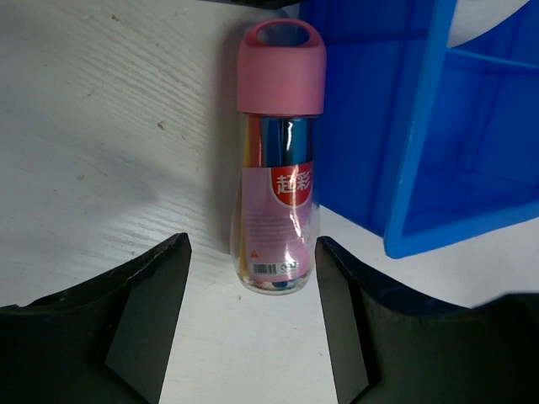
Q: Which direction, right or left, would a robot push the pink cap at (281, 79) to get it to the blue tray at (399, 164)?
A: Right.
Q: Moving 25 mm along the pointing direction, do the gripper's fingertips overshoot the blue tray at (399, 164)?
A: Yes.
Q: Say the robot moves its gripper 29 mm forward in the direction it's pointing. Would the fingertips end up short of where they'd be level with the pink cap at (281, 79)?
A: Yes.
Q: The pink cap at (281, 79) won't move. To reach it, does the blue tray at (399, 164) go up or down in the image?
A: Up.
